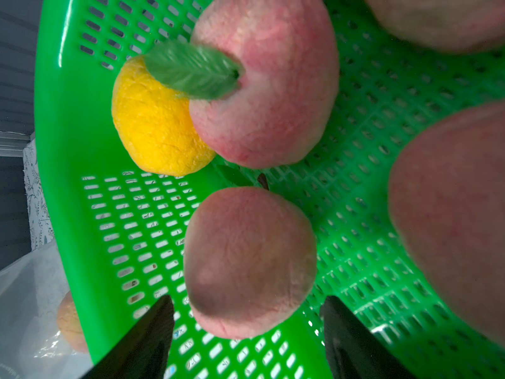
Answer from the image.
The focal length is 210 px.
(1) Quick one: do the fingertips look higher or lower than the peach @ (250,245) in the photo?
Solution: lower
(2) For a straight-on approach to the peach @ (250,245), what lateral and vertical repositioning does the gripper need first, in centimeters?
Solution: left by 0.1 cm, up by 3.0 cm
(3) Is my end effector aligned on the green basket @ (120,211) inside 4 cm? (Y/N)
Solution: N
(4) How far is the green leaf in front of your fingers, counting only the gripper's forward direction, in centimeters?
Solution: 3.0 cm
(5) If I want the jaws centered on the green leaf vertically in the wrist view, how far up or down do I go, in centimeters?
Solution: up by 8.8 cm
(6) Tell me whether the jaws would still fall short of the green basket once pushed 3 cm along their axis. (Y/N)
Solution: Y
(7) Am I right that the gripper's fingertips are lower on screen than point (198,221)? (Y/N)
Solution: Y
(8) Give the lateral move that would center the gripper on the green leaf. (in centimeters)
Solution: left by 2.2 cm
